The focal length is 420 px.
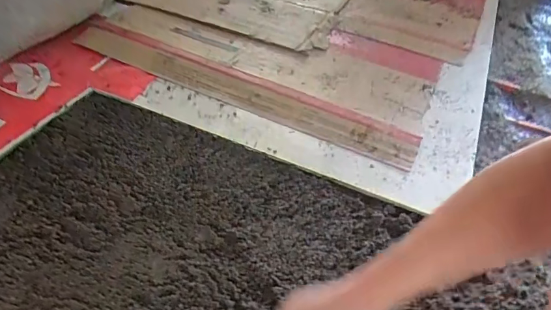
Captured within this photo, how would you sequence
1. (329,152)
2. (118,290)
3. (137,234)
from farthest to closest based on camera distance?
(329,152), (137,234), (118,290)

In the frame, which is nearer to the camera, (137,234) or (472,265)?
(472,265)

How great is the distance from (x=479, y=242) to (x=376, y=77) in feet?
2.250

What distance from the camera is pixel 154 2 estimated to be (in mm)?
1173

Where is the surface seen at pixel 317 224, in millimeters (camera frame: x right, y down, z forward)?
(67, 110, 666)

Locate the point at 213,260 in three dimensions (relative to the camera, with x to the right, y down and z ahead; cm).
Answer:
(-8.9, 15.1, 60.1)

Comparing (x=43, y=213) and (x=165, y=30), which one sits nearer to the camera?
(x=43, y=213)

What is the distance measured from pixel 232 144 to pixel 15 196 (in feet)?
1.174

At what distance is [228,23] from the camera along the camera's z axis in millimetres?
1102

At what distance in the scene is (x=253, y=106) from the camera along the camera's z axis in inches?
33.55

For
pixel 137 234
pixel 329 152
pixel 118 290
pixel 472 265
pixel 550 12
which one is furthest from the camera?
pixel 550 12

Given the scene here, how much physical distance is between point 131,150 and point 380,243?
0.454 meters

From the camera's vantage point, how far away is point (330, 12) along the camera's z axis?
48.23 inches

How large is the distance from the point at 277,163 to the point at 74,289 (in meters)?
0.373

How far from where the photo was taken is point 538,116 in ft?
3.388

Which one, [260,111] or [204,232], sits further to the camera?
[260,111]

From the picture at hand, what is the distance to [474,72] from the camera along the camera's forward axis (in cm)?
101.5

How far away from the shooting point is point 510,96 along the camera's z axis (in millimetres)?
1070

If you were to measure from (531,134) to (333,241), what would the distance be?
62.4 cm

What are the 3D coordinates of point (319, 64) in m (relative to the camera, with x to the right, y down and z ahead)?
(0.108, -0.223, 1.025)

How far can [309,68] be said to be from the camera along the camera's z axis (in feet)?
3.206

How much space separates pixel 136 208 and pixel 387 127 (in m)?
0.502

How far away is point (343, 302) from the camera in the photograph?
391 millimetres
